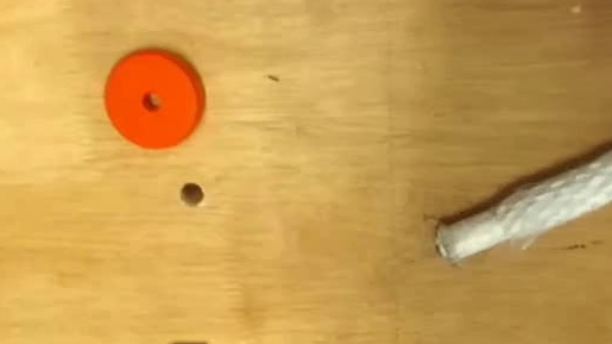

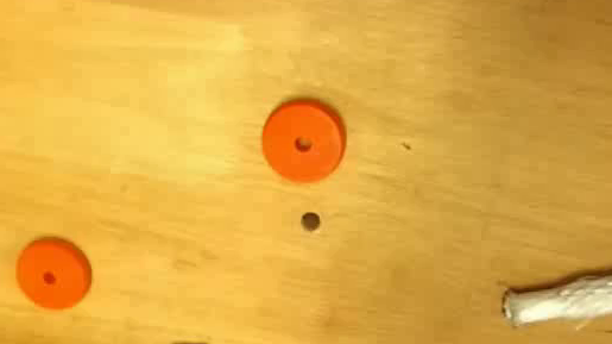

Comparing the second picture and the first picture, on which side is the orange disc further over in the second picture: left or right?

right

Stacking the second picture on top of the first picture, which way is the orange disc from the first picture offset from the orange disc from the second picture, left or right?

left

